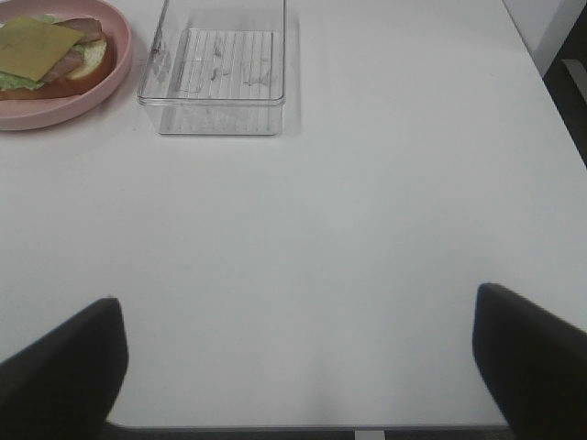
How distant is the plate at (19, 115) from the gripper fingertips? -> approximately 16.1in
